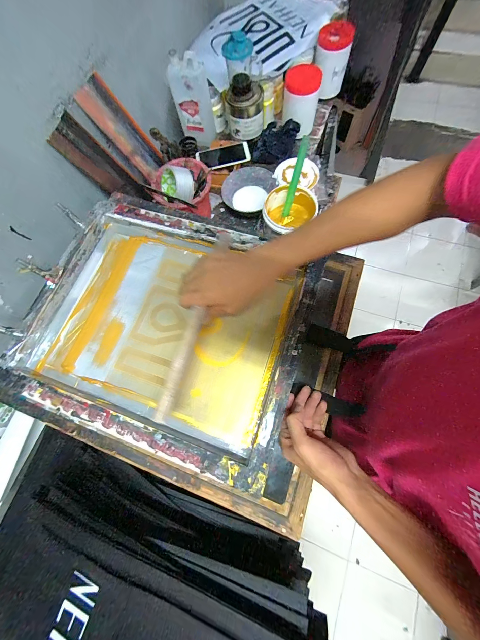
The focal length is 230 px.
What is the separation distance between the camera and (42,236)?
530 mm

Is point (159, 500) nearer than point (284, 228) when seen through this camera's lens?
Yes

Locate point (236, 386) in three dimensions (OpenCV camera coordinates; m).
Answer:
(-0.006, 0.117, 0.407)

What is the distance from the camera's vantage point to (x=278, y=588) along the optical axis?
0.340m

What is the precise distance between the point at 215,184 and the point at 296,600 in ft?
3.032

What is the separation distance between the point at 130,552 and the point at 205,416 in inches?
8.09

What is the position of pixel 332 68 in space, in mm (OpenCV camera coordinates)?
(284, -769, 711)

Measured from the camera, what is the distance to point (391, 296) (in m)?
1.378

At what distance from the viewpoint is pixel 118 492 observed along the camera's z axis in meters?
0.418

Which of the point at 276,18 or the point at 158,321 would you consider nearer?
the point at 158,321

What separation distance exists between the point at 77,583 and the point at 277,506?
34.0cm

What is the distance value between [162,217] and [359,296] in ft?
4.153

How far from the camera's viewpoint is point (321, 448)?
0.989 feet

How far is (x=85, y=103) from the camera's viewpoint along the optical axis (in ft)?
1.723

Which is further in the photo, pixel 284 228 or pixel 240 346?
pixel 284 228

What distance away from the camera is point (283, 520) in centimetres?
36.1

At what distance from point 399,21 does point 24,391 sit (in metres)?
2.452

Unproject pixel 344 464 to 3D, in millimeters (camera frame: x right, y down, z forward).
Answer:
(132, 183, 295)

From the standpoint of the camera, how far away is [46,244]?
53.6 cm

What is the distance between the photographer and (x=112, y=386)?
16.33 inches

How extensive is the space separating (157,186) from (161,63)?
1.666ft

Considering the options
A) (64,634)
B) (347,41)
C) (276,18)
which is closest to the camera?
(64,634)

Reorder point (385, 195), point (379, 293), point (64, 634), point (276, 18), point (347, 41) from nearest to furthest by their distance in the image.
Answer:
point (385, 195), point (64, 634), point (347, 41), point (276, 18), point (379, 293)
